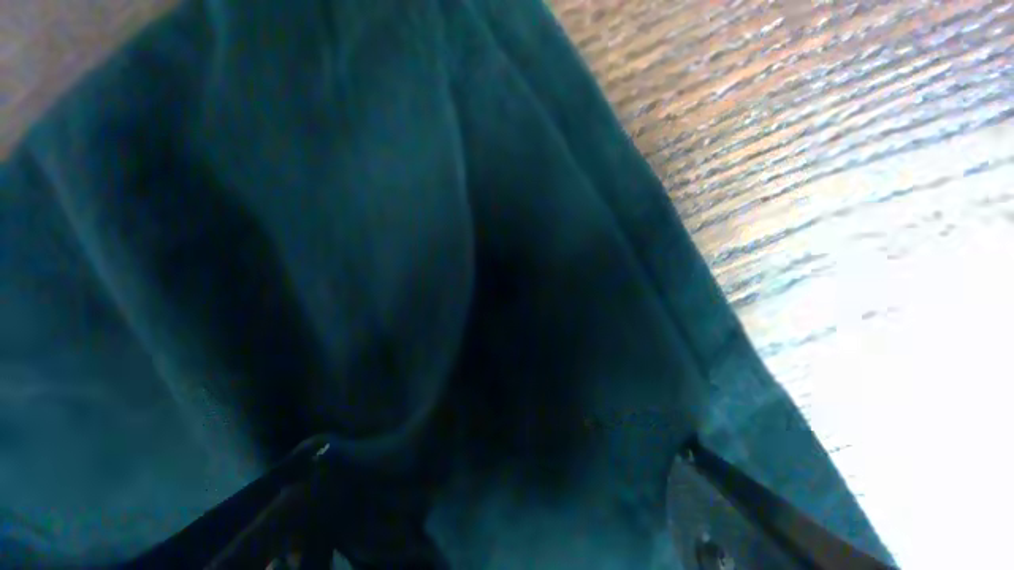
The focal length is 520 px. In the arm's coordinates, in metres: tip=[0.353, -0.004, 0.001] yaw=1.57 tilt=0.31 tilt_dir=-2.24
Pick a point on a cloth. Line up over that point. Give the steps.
Cloth: at (398, 238)
Going straight down, the gripper lands at: (512, 447)
Offset right in the image ≈ -0.022 m
Offset up in the image ≈ 0.041 m
Image right, in the arm's axes = (cos(yaw), sin(yaw)) = (cos(1.57), sin(1.57)) = (0.001, 1.000)
Image up, in the arm's axes = (-sin(yaw), cos(yaw)) = (-1.000, 0.001)
Move = offset right × image right + offset up × image up = -0.022 × (0.001, 1.000) + 0.041 × (-1.000, 0.001) = (-0.041, -0.022) m
Goal = tip + move = (0.353, -0.004) + (-0.041, -0.022) = (0.312, -0.026) m
Length of the move = √((-0.041)² + (-0.022)²) = 0.047 m
Lined up before the move (within 0.02 m)? 0.047 ≥ 0.02, so no
